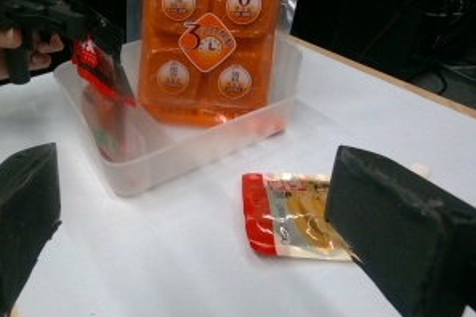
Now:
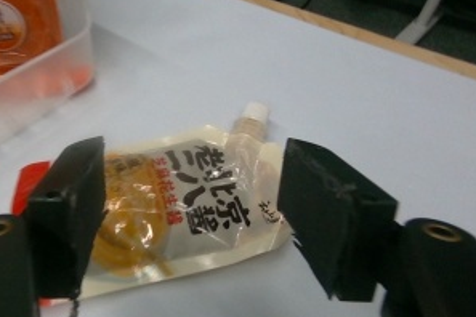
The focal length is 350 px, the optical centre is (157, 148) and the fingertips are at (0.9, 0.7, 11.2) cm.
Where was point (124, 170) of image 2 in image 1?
[320, 188]
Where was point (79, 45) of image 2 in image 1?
[285, 105]
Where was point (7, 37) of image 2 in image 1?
[236, 90]
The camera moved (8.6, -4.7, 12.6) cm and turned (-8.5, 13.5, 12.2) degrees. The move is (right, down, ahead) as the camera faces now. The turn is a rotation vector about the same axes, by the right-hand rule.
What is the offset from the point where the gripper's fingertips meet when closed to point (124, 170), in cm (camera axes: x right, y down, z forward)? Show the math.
In image 1: (320, 188)
Lens distortion: small
With the camera's turn undone = (320, 188) rotated by (8.5, -13.5, -12.2) degrees = (228, 111)
Disparity in x = 228 - 124 = 104 px
Pixels from centre = 228 - 157 = 71 px
Depth = (focal length * move right - pixels from centre * move ahead) / disparity = (350 * 8.6 - 71 * 12.6) / 104 = (3010 - 894.6) / 104 = 2115.4 / 104 = 20.3 cm
Right of the camera = (x - centre x) * depth / focal length = (124 - 157) * 20.3 / 350 = -1.9 cm
Down from the camera = (y - centre y) * depth / focal length = (170 - 148) * 20.3 / 350 = 1.3 cm
Offset = (right, down, depth) - fingertips = (-1.9, 1.3, 20.3) - (0.9, 0.7, 11.2) = (-2.8, 0.6, 9.1) cm
Between the fingers? no
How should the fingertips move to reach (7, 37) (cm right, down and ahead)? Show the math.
In image 1: (236, 90)
Lens distortion: small
With the camera's turn undone = (236, 90) rotated by (8.5, -13.5, -12.2) degrees = (134, 30)
Disparity in x = 134 - 7 = 127 px
Pixels from centre = 134 - 157 = -23 px
Depth = (focal length * move right - pixels from centre * move ahead) / disparity = (350 * 8.6 - (-23) * 12.6) / 127 = (3010 - (-289.8)) / 127 = 3299.8 / 127 = 26.0 cm
Right of the camera ≈ -11.3 cm
Down from the camera ≈ -8.3 cm
Offset = (right, down, depth) - fingertips = (-11.3, -8.3, 26.0) - (0.9, 0.7, 11.2) = (-12.2, -9.0, 14.8) cm
Between the fingers? no
